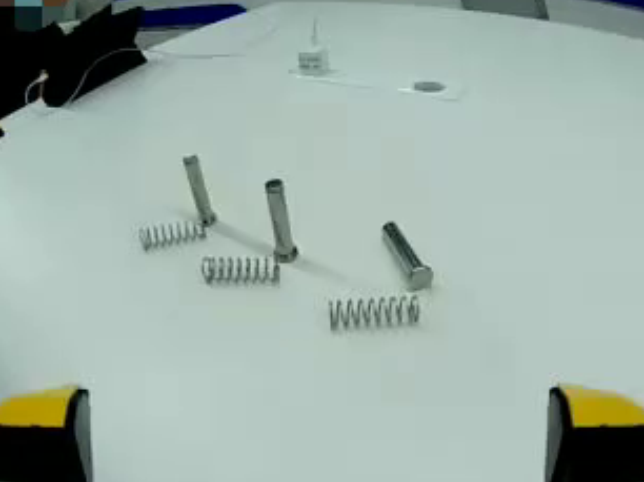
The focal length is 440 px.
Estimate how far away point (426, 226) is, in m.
0.318
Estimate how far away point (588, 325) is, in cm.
22.0
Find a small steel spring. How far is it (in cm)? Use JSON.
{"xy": [358, 312], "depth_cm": 24.7}
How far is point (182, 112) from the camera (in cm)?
56.0
